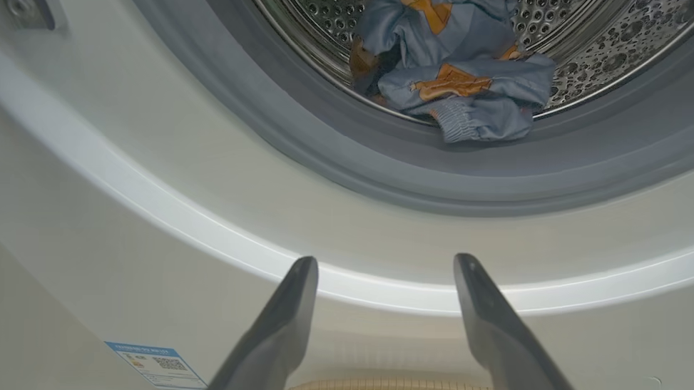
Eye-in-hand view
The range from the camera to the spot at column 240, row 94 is 15.4 centimetres.
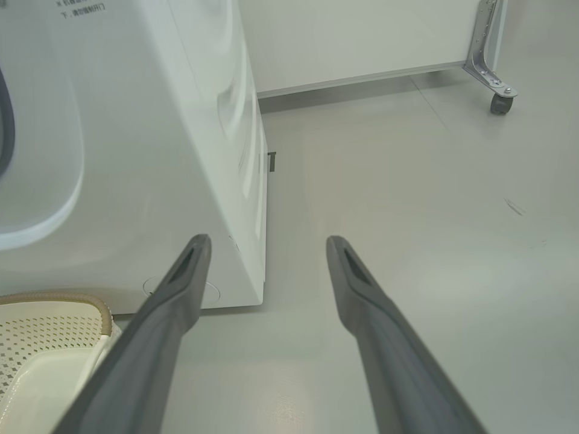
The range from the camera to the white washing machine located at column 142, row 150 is 24.6 centimetres.
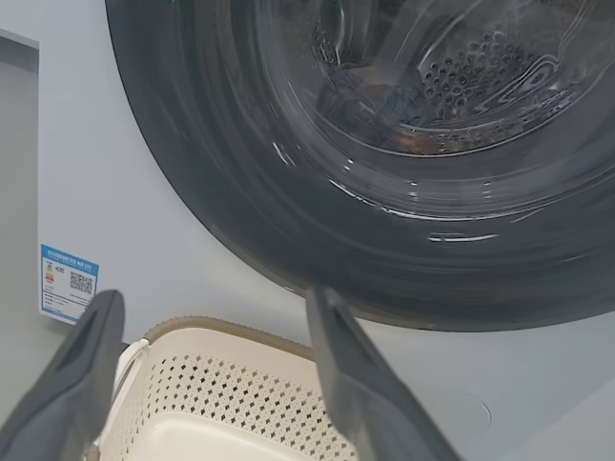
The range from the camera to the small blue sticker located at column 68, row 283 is 42.6 centimetres.
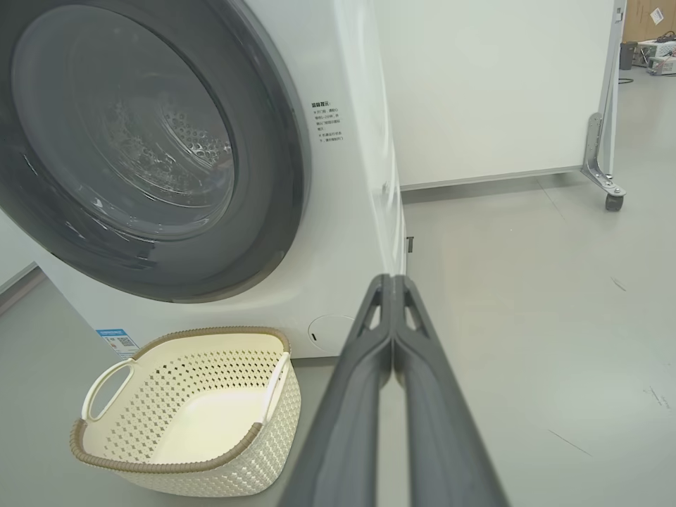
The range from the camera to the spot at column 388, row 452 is 50.5 centimetres.
